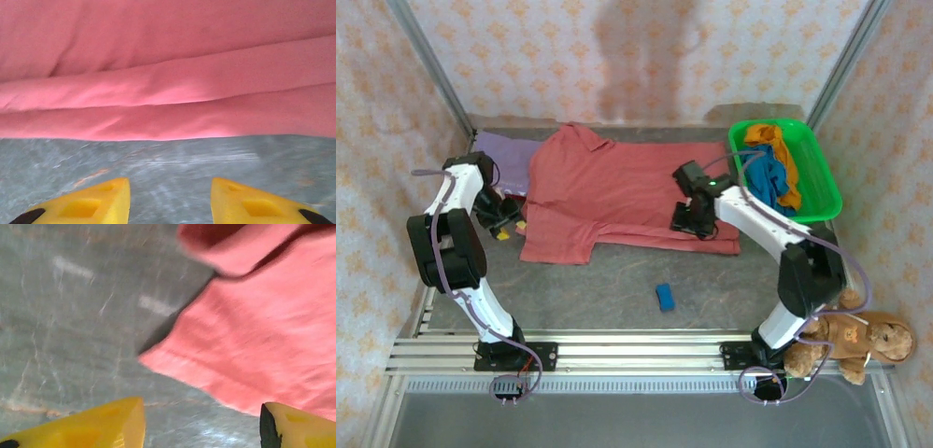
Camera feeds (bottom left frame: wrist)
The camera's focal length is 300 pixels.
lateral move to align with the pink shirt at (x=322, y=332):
Right: 7.3 centimetres
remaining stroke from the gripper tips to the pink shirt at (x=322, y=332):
8.7 centimetres
